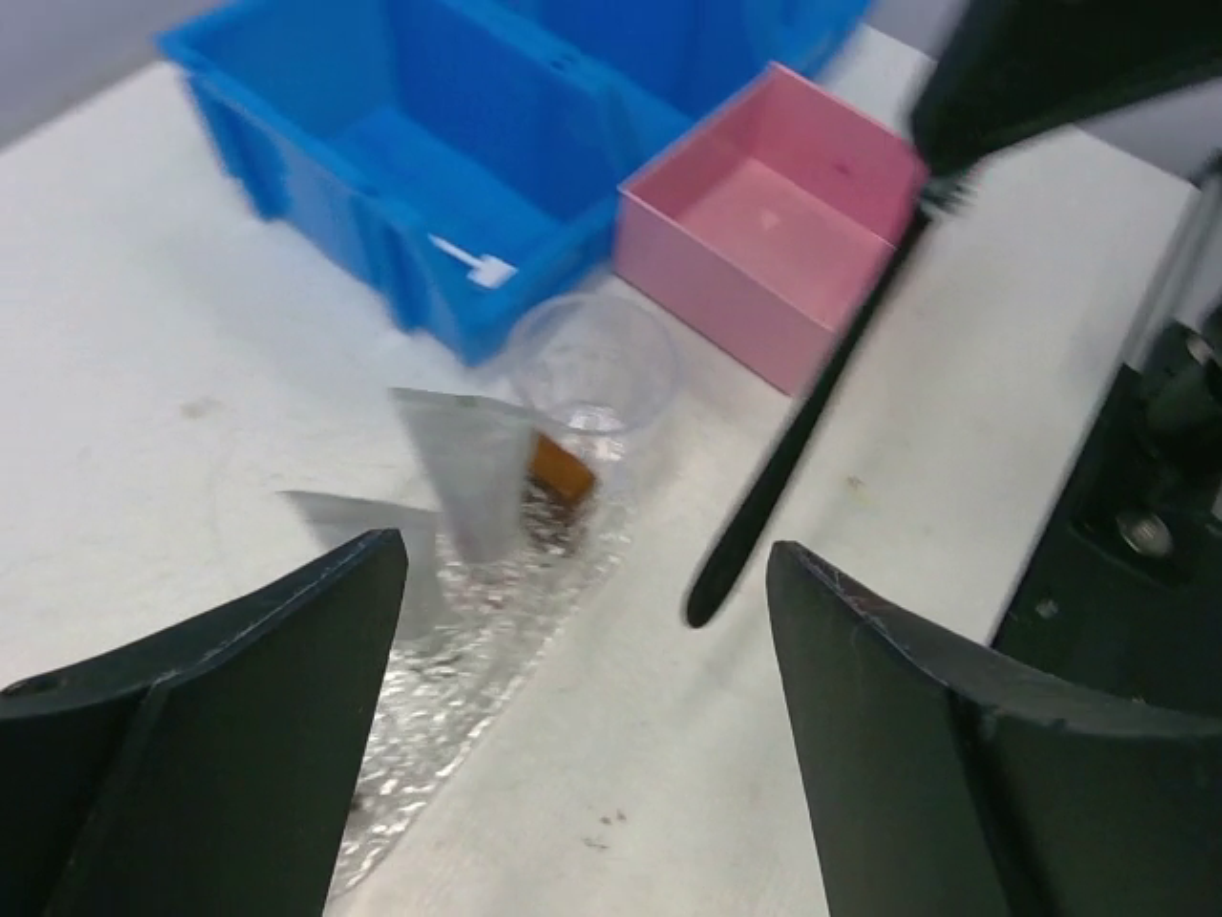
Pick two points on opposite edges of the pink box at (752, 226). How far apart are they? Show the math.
Real span ≈ 18.6 cm
Endpoints: (691, 327), (833, 96)
Apparent span = √((833 - 691)² + (327 - 96)²) = 271 px
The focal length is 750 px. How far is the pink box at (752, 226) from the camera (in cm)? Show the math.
Depth = focal length × real span / apparent span = 750 × 18.6 / 271 = 51.5 cm
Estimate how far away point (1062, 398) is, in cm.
49.4
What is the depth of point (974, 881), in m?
0.067
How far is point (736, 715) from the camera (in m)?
0.382
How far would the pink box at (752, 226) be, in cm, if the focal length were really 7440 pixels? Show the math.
Depth = focal length × real span / apparent span = 7440 × 18.6 / 271 = 510.6 cm
